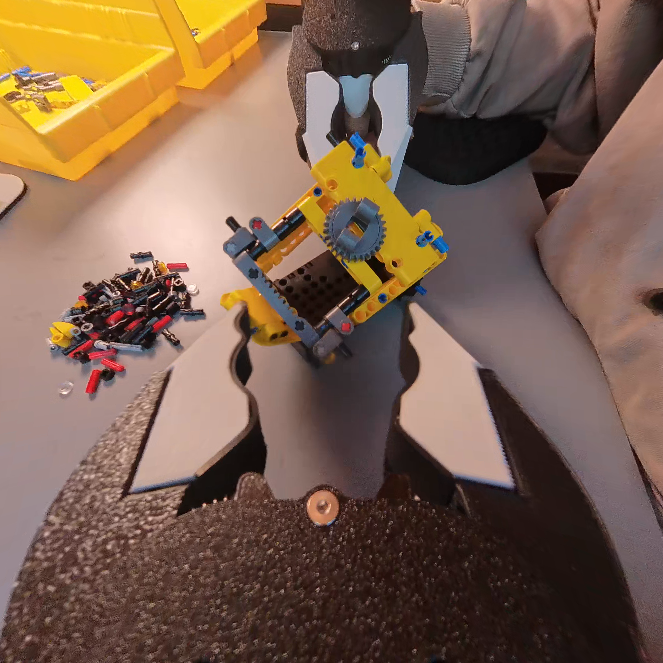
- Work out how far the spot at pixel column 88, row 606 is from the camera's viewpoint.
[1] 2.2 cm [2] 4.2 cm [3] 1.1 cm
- 2
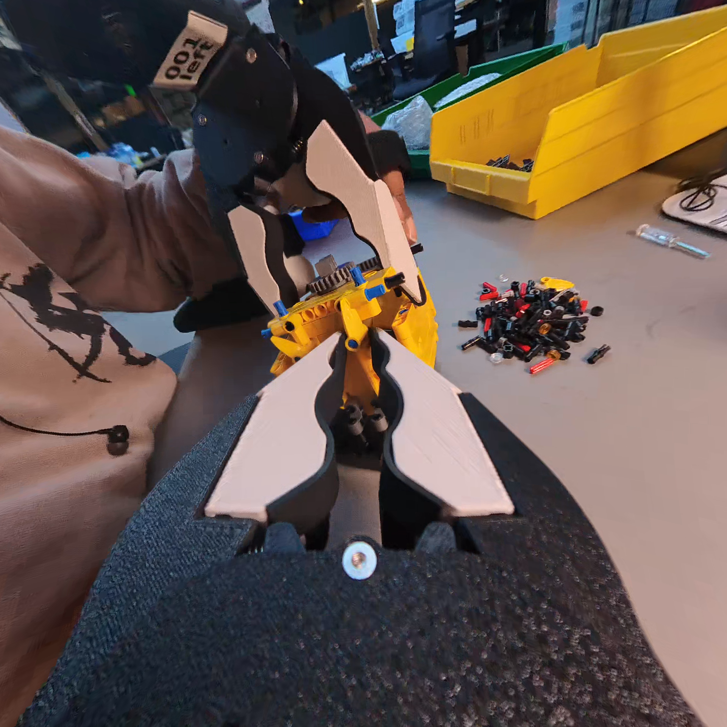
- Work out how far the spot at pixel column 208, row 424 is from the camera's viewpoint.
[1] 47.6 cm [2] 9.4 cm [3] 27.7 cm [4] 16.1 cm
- 3
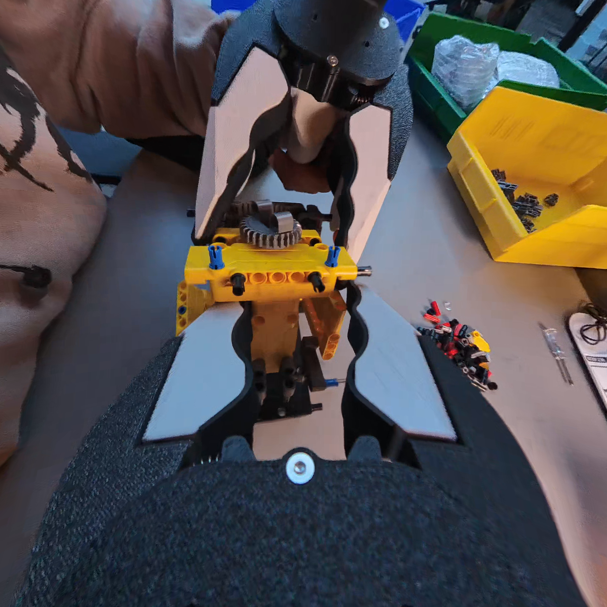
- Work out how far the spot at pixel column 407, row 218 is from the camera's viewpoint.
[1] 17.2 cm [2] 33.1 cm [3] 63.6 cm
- 2
